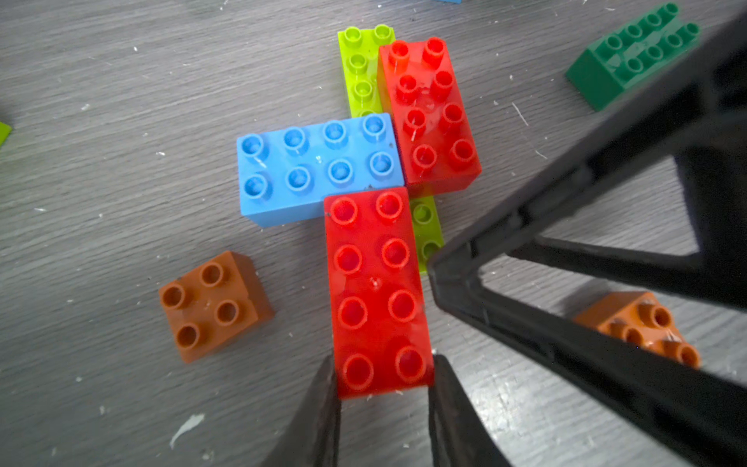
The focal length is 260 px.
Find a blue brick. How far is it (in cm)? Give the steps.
Pixel: (316, 162)
Edges: (310, 125), (323, 200)
Apparent size = sqrt((323 - 310)**2 + (200 - 125)**2) = 76 px
Physical size ~ 3.0 cm
Distance = focal length * physical size / apparent size = 260 * 3.0 / 76 = 10.3 cm
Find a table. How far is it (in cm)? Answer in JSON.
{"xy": [102, 102], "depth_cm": 14.5}
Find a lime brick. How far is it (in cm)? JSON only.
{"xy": [358, 69], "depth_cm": 13.2}
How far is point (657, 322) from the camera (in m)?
0.116
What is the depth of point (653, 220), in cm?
14.7
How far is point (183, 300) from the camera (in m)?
0.102
